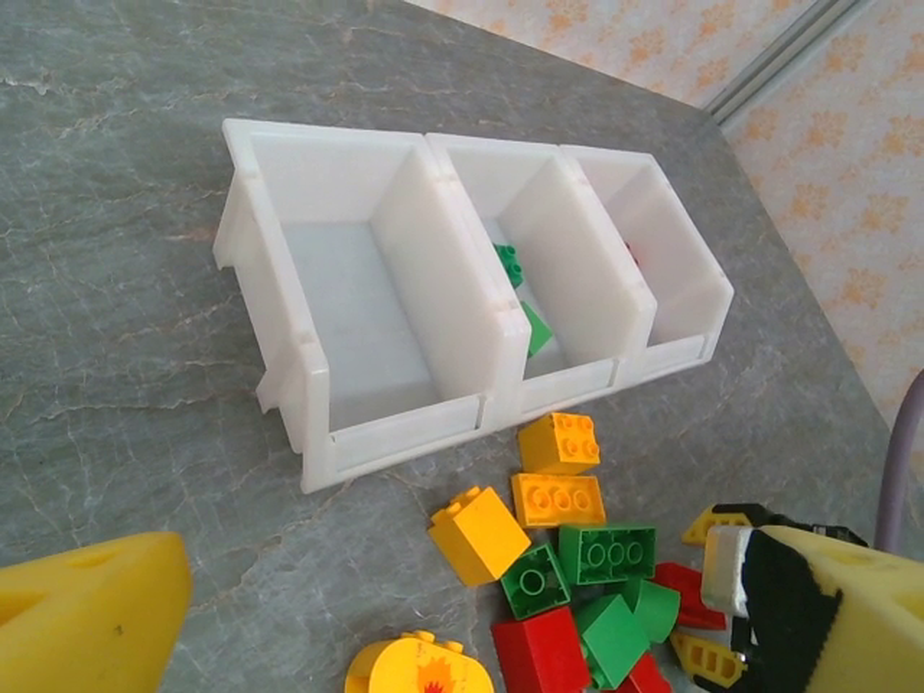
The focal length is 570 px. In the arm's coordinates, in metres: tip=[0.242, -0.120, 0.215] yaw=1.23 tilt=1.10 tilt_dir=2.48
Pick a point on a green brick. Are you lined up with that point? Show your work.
Green brick: at (614, 643)
Where the gripper would land if lowered vertically: (221, 647)
Error right in the image ~ 0.195 m
Error up in the image ~ 0.007 m
Image right, in the arm's axes = (cos(yaw), sin(yaw)) = (cos(1.23), sin(1.23)) = (0.334, 0.942)
Image up, in the arm's axes = (-sin(yaw), cos(yaw)) = (-0.942, 0.334)
Move = error right * image right + error up * image up = 0.195 * (0.334, 0.942) + 0.007 * (-0.942, 0.334) = (0.059, 0.186) m
Target = tip + move = (0.242, -0.120) + (0.059, 0.186) = (0.301, 0.066) m
Distance to move = sqrt(0.059**2 + 0.186**2) = 0.195 m
Lined up (within 0.02 m)? 0.195 >= 0.02, so no
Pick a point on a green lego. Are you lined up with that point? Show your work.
Green lego: at (534, 583)
Where the gripper would land if lowered vertically: (221, 647)
Error right in the image ~ 0.152 m
Error up in the image ~ 0.035 m
Image right, in the arm's axes = (cos(yaw), sin(yaw)) = (cos(1.23), sin(1.23)) = (0.334, 0.942)
Image up, in the arm's axes = (-sin(yaw), cos(yaw)) = (-0.942, 0.334)
Move = error right * image right + error up * image up = 0.152 * (0.334, 0.942) + 0.035 * (-0.942, 0.334) = (0.018, 0.155) m
Target = tip + move = (0.242, -0.120) + (0.018, 0.155) = (0.260, 0.035) m
Distance to move = sqrt(0.018**2 + 0.155**2) = 0.156 m
Lined up (within 0.02 m)? 0.156 >= 0.02, so no
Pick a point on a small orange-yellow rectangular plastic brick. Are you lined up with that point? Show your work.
Small orange-yellow rectangular plastic brick: at (546, 498)
Where the gripper would land if lowered vertically: (221, 647)
Error right in the image ~ 0.171 m
Error up in the image ~ 0.087 m
Image right, in the arm's axes = (cos(yaw), sin(yaw)) = (cos(1.23), sin(1.23)) = (0.334, 0.942)
Image up, in the arm's axes = (-sin(yaw), cos(yaw)) = (-0.942, 0.334)
Move = error right * image right + error up * image up = 0.171 * (0.334, 0.942) + 0.087 * (-0.942, 0.334) = (-0.025, 0.190) m
Target = tip + move = (0.242, -0.120) + (-0.025, 0.190) = (0.217, 0.070) m
Distance to move = sqrt((-0.025)**2 + 0.190**2) = 0.192 m
Lined up (within 0.02 m)? 0.192 >= 0.02, so no
